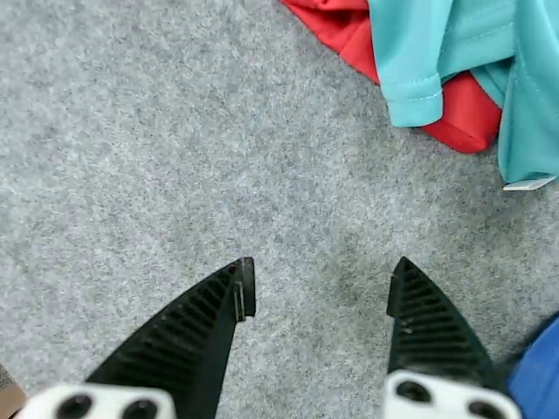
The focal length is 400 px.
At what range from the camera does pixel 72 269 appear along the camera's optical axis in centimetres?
19.5

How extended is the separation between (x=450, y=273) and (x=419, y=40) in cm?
11.4

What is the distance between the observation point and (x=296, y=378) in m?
0.20

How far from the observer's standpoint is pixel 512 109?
0.14 meters

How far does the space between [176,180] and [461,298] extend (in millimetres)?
149

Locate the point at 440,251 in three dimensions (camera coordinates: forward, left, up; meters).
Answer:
(0.192, -0.083, -0.023)

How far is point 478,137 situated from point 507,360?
4.62 inches

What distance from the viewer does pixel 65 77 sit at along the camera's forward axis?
180 millimetres

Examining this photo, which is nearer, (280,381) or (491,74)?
(491,74)

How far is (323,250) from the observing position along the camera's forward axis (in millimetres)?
192

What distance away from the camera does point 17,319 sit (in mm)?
200

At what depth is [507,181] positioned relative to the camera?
17.1cm

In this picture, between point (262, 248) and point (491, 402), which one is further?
point (262, 248)

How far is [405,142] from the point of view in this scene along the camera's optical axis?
18.4 cm

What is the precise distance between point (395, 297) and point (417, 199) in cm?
8.6

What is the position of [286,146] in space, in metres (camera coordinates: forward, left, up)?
(0.184, -0.008, 0.027)

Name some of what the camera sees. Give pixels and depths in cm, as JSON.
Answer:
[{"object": "teal shirt", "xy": [454, 44], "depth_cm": 14.3}, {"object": "red shirt", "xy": [458, 118], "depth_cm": 16.2}]
